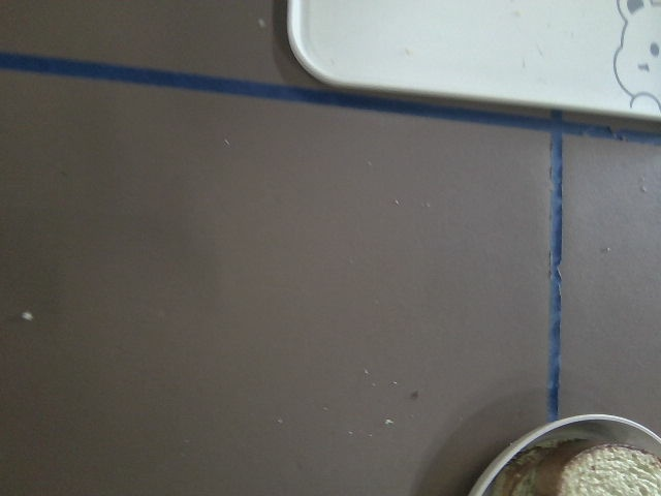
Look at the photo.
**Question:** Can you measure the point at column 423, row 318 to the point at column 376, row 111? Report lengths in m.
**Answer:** Approx. 0.137 metres.

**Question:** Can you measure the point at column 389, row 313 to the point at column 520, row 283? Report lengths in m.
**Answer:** Approx. 0.098 metres.

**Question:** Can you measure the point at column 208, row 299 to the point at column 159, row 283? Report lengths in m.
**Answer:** Approx. 0.028 metres.

